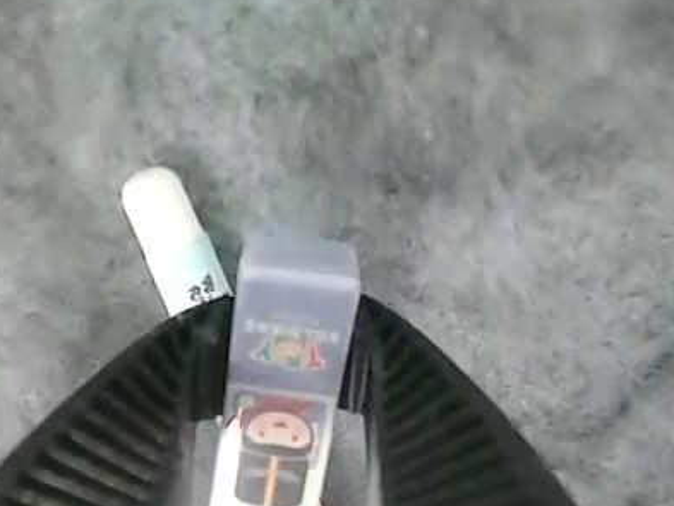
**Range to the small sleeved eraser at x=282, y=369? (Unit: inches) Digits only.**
4.7

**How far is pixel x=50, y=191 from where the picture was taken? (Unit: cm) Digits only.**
14.7

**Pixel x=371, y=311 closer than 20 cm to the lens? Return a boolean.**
True

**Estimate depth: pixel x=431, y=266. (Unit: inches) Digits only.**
5.9

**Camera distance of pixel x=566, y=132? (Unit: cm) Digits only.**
14.0

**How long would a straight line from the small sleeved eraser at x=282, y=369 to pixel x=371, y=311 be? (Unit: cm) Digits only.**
1.8

